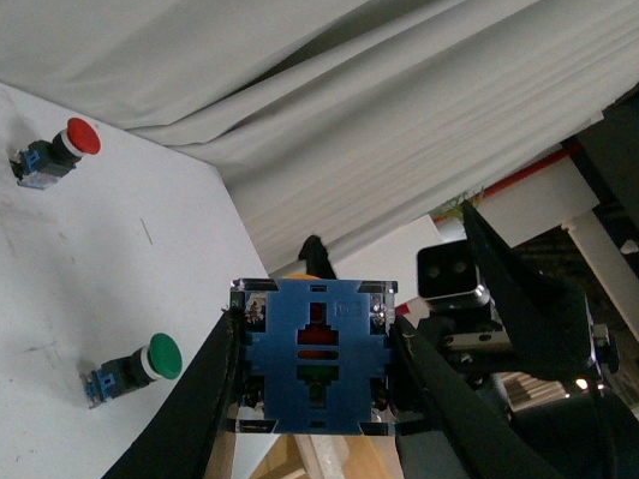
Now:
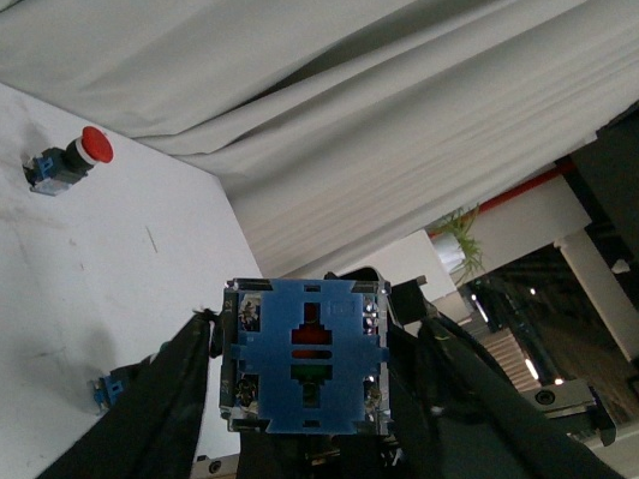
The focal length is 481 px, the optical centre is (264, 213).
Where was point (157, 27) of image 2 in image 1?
[142, 13]
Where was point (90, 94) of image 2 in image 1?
[78, 85]
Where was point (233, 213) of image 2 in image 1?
[232, 203]
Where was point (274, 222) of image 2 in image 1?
[274, 211]
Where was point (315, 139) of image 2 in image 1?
[312, 126]
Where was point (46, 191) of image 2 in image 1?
[33, 185]
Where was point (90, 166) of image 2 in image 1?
[77, 158]
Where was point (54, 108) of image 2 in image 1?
[43, 101]
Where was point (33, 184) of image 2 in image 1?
[20, 178]
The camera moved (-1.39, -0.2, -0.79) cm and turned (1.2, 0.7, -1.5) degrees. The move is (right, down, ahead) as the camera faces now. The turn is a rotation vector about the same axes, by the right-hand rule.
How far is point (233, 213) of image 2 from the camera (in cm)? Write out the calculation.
Same point in image 1: (232, 203)
Lens distortion: small
With the camera's turn undone = (232, 203) rotated by (-1.2, -0.7, 1.5) degrees = (226, 212)
Disparity in x = 226 - 233 = -7 px, too small to triangulate
Depth by eye: about 107.1 cm
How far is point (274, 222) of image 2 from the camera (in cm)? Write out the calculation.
Same point in image 1: (274, 211)
Lens distortion: small
With the camera's turn undone = (274, 211) rotated by (-1.2, -0.7, 1.5) degrees = (268, 221)
Disparity in x = 268 - 274 = -6 px, too small to triangulate
Depth by eye: about 113.7 cm
